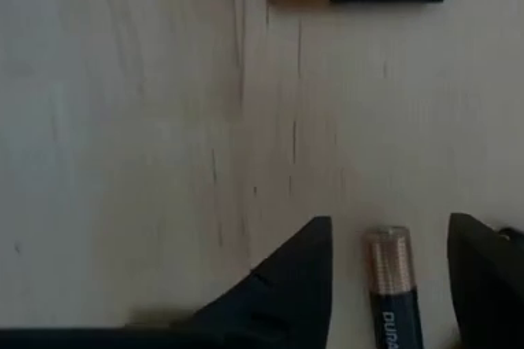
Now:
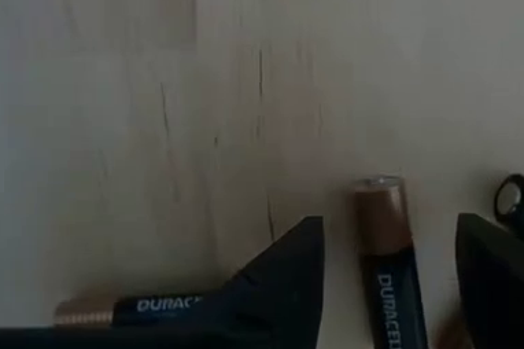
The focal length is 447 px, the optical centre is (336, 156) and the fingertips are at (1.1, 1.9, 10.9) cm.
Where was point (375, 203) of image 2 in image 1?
[384, 250]
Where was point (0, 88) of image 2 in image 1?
[81, 144]
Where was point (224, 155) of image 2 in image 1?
[261, 206]
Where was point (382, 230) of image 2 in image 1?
[389, 273]
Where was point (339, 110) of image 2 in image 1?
[358, 170]
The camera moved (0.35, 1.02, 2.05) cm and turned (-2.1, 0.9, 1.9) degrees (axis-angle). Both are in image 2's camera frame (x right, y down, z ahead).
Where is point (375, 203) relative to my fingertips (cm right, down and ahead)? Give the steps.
Same point in image 1: (384, 250)
Lens distortion: small
With the camera's turn undone = (384, 250) rotated by (2.1, -0.9, -1.9) degrees = (379, 231)
Shift in y = 231 - 203 = 28 px
Pixels from centre = 231 - 156 = 75 px
Depth = (focal length × move down - pixels from centre × move ahead) / shift = (447 × 1.02 - 75 × 2.05) / 28 = (455.94 - 153.75) / 28 = 302.19 / 28 = 10.8 cm
Right of the camera = (x - centre x) × depth / focal length = (375 - 336) × 10.8 / 447 = 0.9 cm
Down from the camera = (y - centre y) × depth / focal length = (203 - 156) × 10.8 / 447 = 1.1 cm
From the fingertips = (right, down, depth) - fingertips = (0.9, 1.1, 10.8) - (1.1, 1.9, 10.9) = (-0.2, -0.8, -0.1) cm
Is that point where the fingertips would close? yes
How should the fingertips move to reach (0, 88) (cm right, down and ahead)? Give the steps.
Same point in image 1: (81, 144)
Lens distortion: small
With the camera's turn undone = (81, 144) rotated by (2.1, -0.9, -1.9) degrees = (71, 136)
Shift in x = 71 - 0 = 71 px
Pixels from centre = 71 - 336 = -265 px
Depth = (focal length × move right - pixels from centre × move ahead) / shift = (447 × 0.35 - (-265) × 2.05) / 71 = (156.45 - (-543.25)) / 71 = 699.7 / 71 = 9.9 cm
Right of the camera = (x - centre x) × depth / focal length = (0 - 336) × 9.9 / 447 = -7.4 cm
Down from the camera = (y - centre y) × depth / focal length = (88 - 156) × 9.9 / 447 = -1.5 cm
From the fingertips = (right, down, depth) - fingertips = (-7.4, -1.5, 9.9) - (1.1, 1.9, 10.9) = (-8.5, -3.4, -1.0) cm
Is that point where the fingertips would close? no
